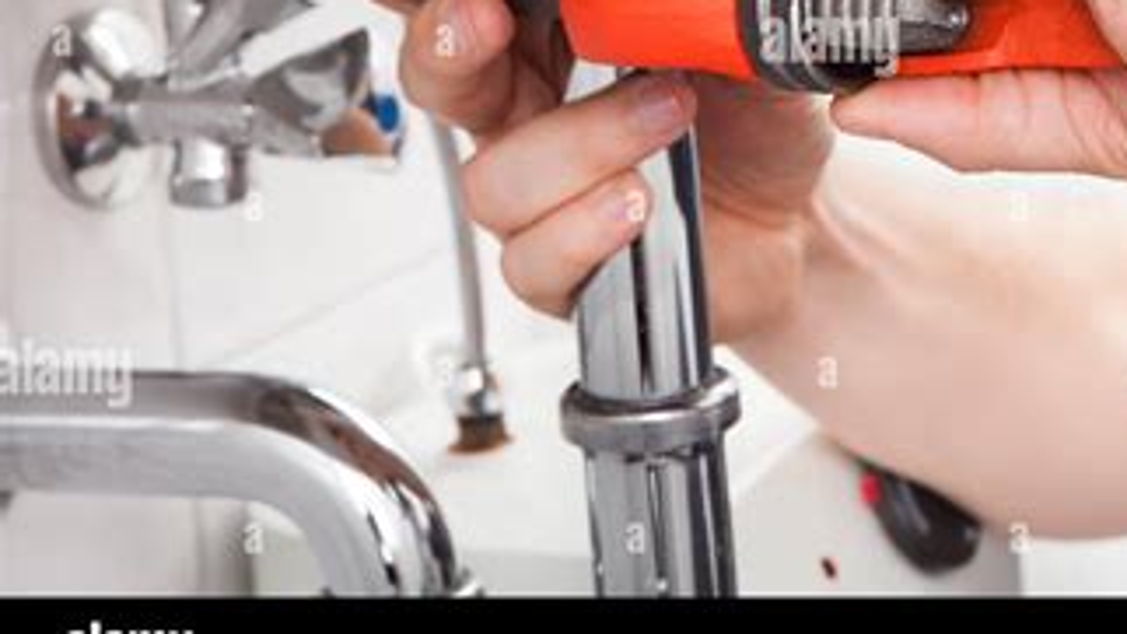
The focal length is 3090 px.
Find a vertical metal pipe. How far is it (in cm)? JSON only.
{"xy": [656, 404], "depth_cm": 77.7}
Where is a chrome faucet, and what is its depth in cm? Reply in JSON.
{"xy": [204, 68], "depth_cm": 89.5}
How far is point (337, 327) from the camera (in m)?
1.064
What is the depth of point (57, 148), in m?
0.908
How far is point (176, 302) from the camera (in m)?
0.971
